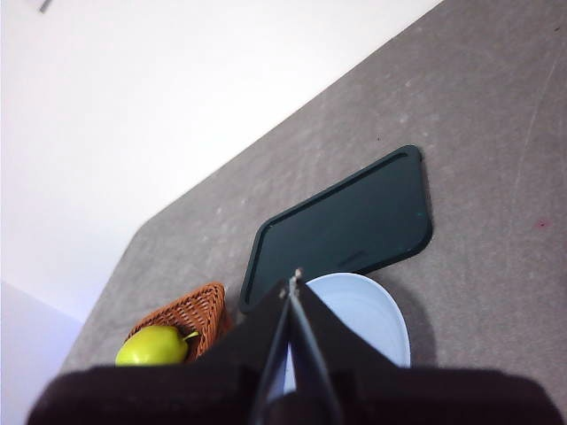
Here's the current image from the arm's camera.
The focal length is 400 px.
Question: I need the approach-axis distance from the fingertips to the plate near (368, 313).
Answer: about 208 millimetres

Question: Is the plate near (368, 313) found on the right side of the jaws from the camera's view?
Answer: yes

